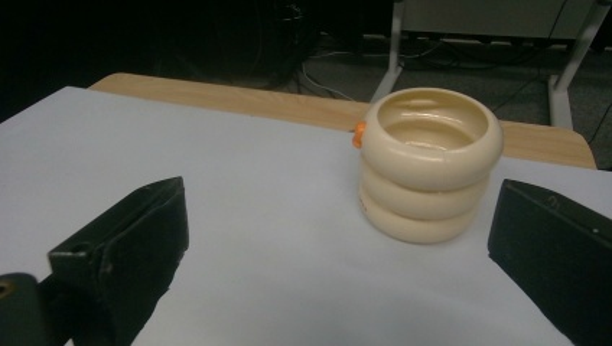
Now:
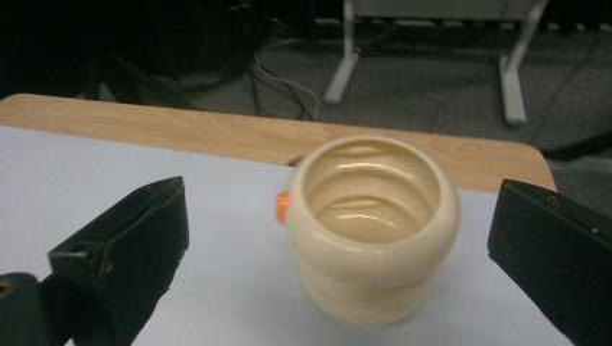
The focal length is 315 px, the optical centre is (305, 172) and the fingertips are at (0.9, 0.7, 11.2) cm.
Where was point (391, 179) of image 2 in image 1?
[442, 131]
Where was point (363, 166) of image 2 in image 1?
[421, 116]
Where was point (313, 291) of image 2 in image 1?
[373, 210]
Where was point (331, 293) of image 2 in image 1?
[390, 202]
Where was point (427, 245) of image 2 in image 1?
[476, 158]
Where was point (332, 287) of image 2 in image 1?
[394, 195]
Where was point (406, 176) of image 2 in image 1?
[457, 124]
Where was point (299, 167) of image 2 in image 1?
[372, 108]
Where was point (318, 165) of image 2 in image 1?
[385, 110]
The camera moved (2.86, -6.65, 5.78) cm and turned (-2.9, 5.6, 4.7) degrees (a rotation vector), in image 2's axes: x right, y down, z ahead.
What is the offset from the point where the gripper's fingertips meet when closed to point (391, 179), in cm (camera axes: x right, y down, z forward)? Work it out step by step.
In image 1: (442, 131)
Lens distortion: small
Without the rotation = (442, 131) rotated by (2.9, -5.6, -4.7) degrees = (403, 107)
Parallax in y = 107 − 179 = -72 px
Pixels from centre = 107 − 172 = -65 px
Depth = (focal length × move down − pixels from centre × move ahead) / parallax = (315 × (-6.65) − (-65) × 5.78) / (-72) = (-2094.75 − (-375.7)) / (-72) = -1719.05 / (-72) = 23.9 cm
Right of the camera = (x − centre x) × depth / focal length = (391 − 305) × 23.9 / 315 = 6.5 cm
Down from the camera = (y − centre y) × depth / focal length = (179 − 172) × 23.9 / 315 = 0.5 cm
From the fingertips = (right, down, depth) − fingertips = (6.5, 0.5, 23.9) − (0.9, 0.7, 11.2) = (5.6, -0.2, 12.7) cm
Between the fingers? no
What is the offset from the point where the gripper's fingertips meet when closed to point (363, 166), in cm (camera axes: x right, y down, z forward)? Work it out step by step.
In image 1: (421, 116)
Lens distortion: small
Without the rotation = (421, 116) rotated by (2.9, -5.6, -4.7) degrees = (383, 93)
Parallax in y = 93 − 166 = -73 px
Pixels from centre = 93 − 172 = -79 px
Depth = (focal length × move down − pixels from centre × move ahead) / parallax = (315 × (-6.65) − (-79) × 5.78) / (-73) = (-2094.75 − (-456.62)) / (-73) = -1638.13 / (-73) = 22.4 cm
Right of the camera = (x − centre x) × depth / focal length = (363 − 305) × 22.4 / 315 = 4.1 cm
Down from the camera = (y − centre y) × depth / focal length = (166 − 172) × 22.4 / 315 = -0.4 cm
From the fingertips = (right, down, depth) − fingertips = (4.1, -0.4, 22.4) − (0.9, 0.7, 11.2) = (3.2, -1.1, 11.2) cm
Between the fingers? no
